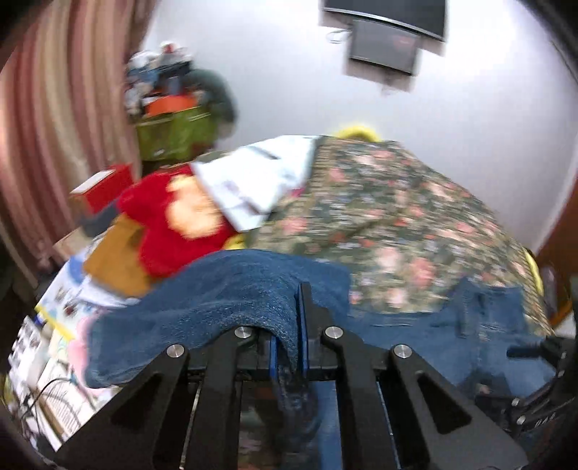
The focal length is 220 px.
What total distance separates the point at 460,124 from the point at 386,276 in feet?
4.60

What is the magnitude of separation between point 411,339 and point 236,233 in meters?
0.36

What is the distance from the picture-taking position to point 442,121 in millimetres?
1048

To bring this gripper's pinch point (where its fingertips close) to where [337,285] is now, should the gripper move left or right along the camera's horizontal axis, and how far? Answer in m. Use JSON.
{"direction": "right", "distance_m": 0.035}

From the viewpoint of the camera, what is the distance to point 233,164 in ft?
1.67

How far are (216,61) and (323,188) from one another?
1409 mm

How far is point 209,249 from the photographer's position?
0.39m

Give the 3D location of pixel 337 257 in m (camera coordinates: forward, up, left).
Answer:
(0.365, -0.041, -0.080)

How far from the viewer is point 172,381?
0.161ft

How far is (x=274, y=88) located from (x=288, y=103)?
14.2 cm

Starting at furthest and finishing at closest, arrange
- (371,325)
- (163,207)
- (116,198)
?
(116,198) > (163,207) > (371,325)

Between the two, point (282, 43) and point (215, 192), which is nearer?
point (215, 192)

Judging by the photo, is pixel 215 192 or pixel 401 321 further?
pixel 215 192

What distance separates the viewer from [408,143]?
1230mm

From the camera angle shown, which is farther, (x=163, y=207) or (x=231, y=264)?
(x=163, y=207)

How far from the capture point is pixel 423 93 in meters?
0.98

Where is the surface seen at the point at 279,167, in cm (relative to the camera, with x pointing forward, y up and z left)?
(55.6, 16.8, 2.9)

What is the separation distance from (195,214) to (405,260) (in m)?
0.39

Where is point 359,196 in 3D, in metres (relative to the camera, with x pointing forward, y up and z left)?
(0.491, 0.083, -0.160)

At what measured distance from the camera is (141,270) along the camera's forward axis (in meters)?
0.38

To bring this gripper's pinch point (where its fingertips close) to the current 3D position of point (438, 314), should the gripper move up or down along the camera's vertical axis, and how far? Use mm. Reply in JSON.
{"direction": "down", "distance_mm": 89}

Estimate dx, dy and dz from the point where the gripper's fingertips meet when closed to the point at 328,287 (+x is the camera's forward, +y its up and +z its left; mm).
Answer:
(22, -4, -27)

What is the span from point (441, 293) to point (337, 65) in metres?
1.34

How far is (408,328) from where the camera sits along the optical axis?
0.26m

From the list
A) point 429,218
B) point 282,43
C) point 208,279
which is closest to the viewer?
point 208,279

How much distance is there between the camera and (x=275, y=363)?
0.222 feet

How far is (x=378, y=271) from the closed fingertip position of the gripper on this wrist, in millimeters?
271
